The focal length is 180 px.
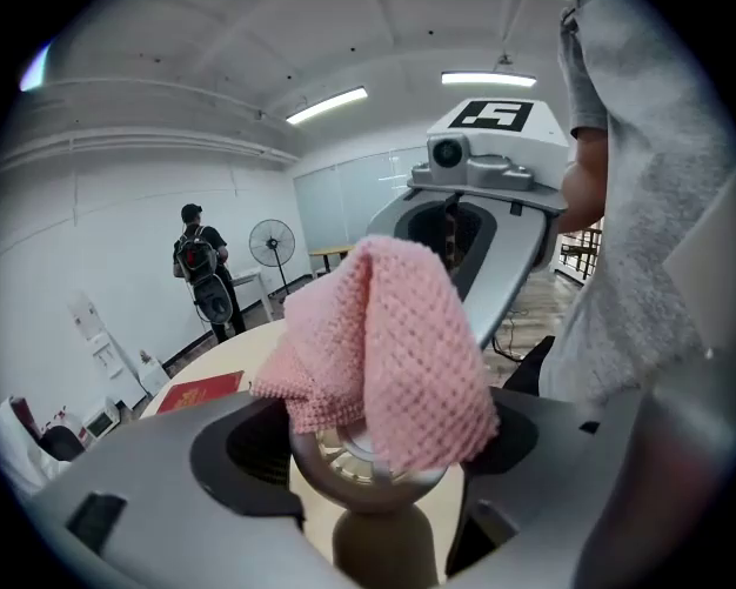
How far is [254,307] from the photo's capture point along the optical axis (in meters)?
2.94

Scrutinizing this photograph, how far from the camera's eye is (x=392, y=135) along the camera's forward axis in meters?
2.69

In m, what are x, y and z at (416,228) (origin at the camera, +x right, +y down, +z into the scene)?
(0.032, -0.044, 0.111)

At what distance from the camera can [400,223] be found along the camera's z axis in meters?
0.11

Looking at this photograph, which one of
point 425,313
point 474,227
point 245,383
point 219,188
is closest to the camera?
point 425,313

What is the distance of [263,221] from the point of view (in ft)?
8.72

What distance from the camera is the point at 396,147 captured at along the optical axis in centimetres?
276.5

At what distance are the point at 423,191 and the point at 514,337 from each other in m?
2.14

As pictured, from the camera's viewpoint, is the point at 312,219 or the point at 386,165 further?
the point at 312,219

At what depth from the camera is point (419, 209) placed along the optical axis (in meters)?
0.11

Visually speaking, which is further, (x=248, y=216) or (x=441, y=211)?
(x=248, y=216)

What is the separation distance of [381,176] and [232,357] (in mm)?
3633

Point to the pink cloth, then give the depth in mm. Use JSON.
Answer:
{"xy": [388, 343], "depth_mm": 64}

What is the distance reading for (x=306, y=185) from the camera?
3490mm

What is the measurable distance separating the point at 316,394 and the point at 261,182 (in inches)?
166.61

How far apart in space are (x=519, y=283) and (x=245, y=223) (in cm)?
371.9

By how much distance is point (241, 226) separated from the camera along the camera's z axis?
2.65 m

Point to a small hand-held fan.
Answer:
(368, 459)

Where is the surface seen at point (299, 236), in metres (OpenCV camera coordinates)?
(-1.611, -1.354, 3.904)
